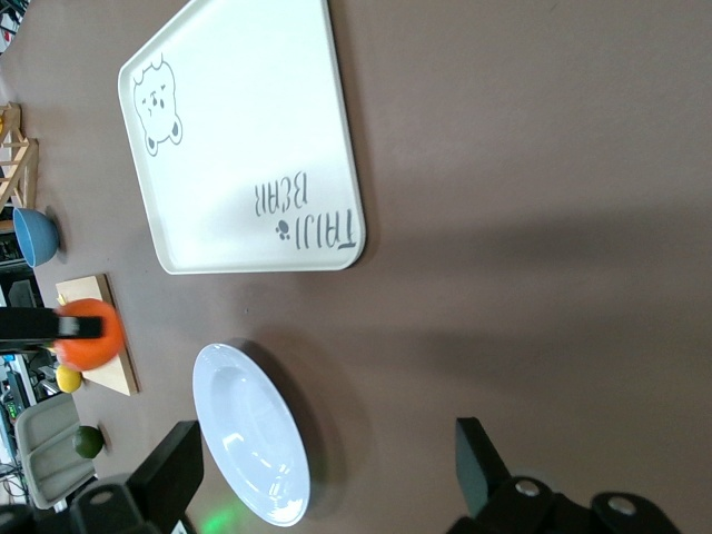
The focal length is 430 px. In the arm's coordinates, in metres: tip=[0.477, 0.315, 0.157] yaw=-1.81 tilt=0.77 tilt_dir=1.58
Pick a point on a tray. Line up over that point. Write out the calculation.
Tray: at (230, 97)
Where the gripper would land: (510, 308)
Error right in the image ≈ -0.290 m
Error up in the image ≈ 0.146 m
Image right, in the arm's axes = (cos(yaw), sin(yaw)) = (cos(-1.81), sin(-1.81)) = (-0.237, -0.972)
Image up, in the arm's axes = (-sin(yaw), cos(yaw)) = (0.972, -0.237)
Move = error right * image right + error up * image up = -0.290 * (-0.237, -0.972) + 0.146 * (0.972, -0.237) = (0.211, 0.247) m
Target = tip + move = (0.477, 0.315) + (0.211, 0.247) = (0.688, 0.562) m
Length of the move = sqrt(0.211^2 + 0.247^2) = 0.325 m
Already lined up (within 0.02 m)? 0.325 >= 0.02, so no
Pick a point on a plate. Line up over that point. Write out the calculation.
Plate: at (248, 427)
Where the gripper would land: (510, 308)
Error right in the image ≈ -0.310 m
Error up in the image ≈ -0.237 m
Image right, in the arm's axes = (cos(yaw), sin(yaw)) = (cos(-1.81), sin(-1.81)) = (-0.237, -0.972)
Image up, in the arm's axes = (-sin(yaw), cos(yaw)) = (0.972, -0.237)
Move = error right * image right + error up * image up = -0.310 * (-0.237, -0.972) + (-0.237) * (0.972, -0.237) = (-0.157, 0.357) m
Target = tip + move = (0.477, 0.315) + (-0.157, 0.357) = (0.320, 0.672) m
Length of the move = sqrt((-0.157)^2 + 0.357^2) = 0.390 m
Already lined up (within 0.02 m)? 0.390 >= 0.02, so no
